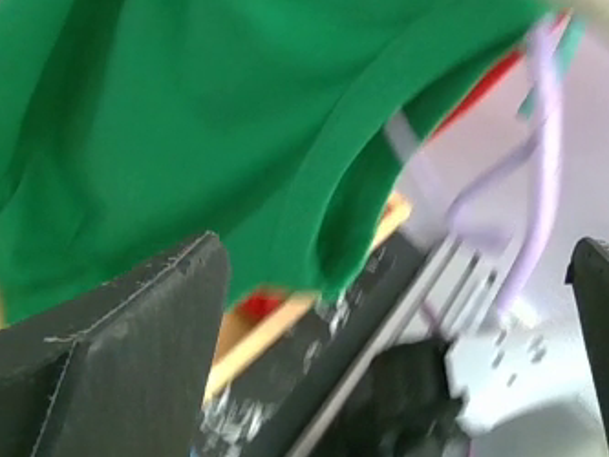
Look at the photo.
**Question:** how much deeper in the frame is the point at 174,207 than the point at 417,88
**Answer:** 15.7 cm.

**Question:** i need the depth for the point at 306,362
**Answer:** The depth is 67.7 cm.

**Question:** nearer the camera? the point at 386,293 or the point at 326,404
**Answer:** Should be the point at 326,404.

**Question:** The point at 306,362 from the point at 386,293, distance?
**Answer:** roughly 14.5 cm

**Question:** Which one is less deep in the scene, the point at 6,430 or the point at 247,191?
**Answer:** The point at 6,430 is closer to the camera.

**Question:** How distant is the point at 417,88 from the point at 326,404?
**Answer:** Close to 41.9 cm.

